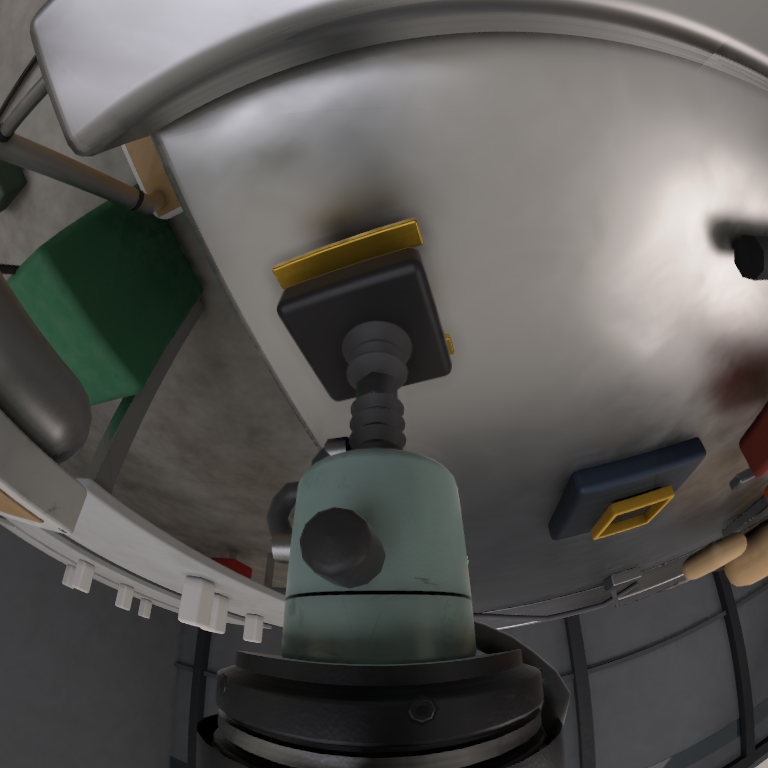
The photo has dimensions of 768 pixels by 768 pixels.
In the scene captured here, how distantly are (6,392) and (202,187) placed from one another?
12.4 cm

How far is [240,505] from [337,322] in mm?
2571

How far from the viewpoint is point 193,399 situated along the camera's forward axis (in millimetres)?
1480

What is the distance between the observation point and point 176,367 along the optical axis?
1.334 meters

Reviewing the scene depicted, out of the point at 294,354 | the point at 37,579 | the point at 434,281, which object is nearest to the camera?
the point at 434,281

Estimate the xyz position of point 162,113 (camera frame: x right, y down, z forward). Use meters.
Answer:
(-0.068, -0.083, 0.070)

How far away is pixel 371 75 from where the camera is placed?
9.4 centimetres

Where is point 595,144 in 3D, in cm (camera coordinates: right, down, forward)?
(9.0, -10.2, 10.6)

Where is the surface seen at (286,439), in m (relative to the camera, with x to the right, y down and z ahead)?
(-0.486, 0.276, 1.695)

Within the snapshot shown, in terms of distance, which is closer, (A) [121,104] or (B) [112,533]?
(A) [121,104]

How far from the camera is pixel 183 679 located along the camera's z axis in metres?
3.440

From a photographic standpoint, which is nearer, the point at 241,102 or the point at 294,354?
the point at 241,102

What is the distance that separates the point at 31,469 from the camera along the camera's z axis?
0.300 ft

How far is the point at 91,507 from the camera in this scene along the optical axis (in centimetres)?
59.4

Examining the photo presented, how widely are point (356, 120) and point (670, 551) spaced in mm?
1283

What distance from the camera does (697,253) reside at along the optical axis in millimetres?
135

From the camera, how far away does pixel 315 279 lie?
11.5 cm

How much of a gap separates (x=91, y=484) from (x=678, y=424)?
3.169 feet

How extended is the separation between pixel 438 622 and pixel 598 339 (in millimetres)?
191

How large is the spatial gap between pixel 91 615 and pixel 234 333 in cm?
461.1

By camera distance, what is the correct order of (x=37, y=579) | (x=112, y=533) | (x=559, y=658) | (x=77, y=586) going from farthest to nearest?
(x=559, y=658), (x=37, y=579), (x=77, y=586), (x=112, y=533)

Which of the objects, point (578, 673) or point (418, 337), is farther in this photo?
point (578, 673)

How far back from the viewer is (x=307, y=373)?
20.1cm
